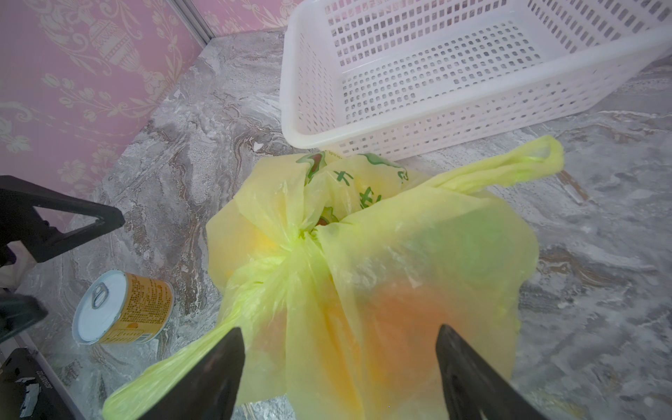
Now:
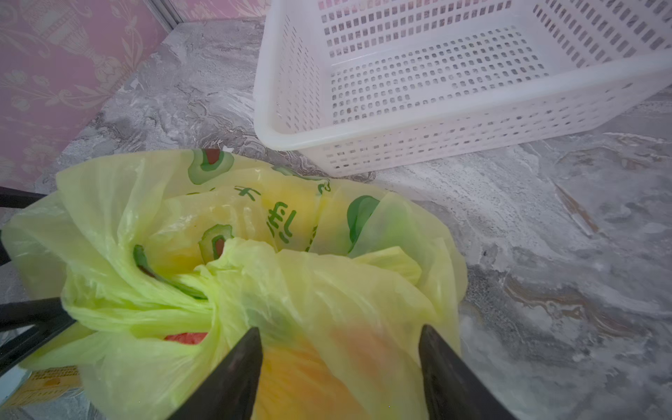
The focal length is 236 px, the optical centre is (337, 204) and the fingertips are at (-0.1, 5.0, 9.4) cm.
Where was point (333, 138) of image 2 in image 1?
[348, 135]
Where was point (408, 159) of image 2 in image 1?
[415, 150]
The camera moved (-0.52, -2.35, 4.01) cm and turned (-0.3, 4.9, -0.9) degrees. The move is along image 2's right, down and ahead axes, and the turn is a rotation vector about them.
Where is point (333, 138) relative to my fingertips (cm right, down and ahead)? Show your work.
Match in image 1: (348, 135)
Lens distortion: small, but non-square pixels can throw off triangulation
Depth by eye ≈ 16.9 cm
Right of the camera ≈ -0.4 cm
Down from the camera ≈ -4.4 cm
From the fingertips = (right, down, depth) - fingertips = (-0.4, -4.4, 16.9) - (-0.1, 5.0, 9.4) = (-0.3, -9.4, 7.5) cm
Between the fingers? no
